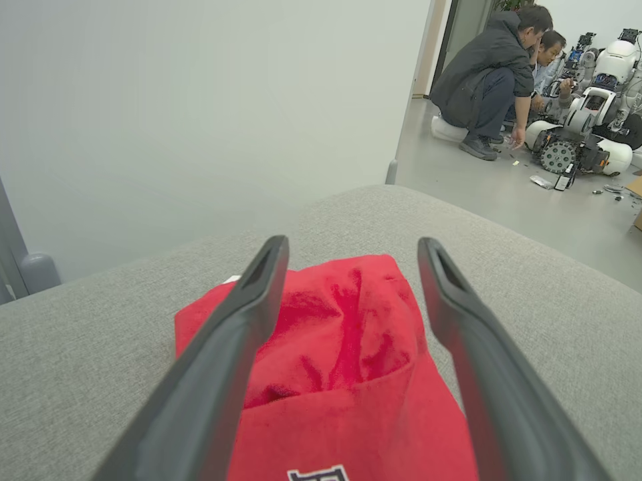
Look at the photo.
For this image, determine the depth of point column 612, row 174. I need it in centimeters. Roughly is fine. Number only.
273
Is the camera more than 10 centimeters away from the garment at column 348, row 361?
yes
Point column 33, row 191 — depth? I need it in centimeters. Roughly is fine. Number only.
46
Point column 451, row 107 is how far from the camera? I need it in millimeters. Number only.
2532
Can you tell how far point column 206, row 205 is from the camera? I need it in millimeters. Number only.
669
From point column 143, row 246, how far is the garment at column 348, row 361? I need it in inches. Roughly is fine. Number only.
23
